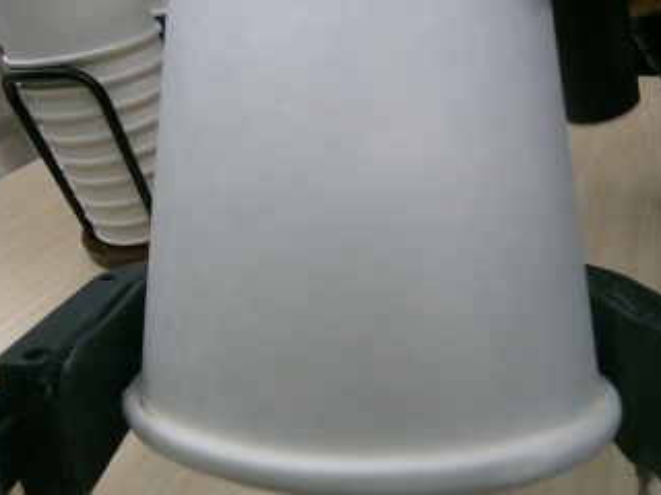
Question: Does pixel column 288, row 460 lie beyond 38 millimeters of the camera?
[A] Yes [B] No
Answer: A

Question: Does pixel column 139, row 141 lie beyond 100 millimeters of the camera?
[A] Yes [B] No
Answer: A

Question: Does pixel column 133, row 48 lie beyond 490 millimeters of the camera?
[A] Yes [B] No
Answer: B

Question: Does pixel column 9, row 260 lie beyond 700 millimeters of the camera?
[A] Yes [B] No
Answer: B

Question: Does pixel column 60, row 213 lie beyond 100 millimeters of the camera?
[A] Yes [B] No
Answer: A

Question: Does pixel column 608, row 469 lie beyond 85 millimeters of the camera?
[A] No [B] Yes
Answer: B

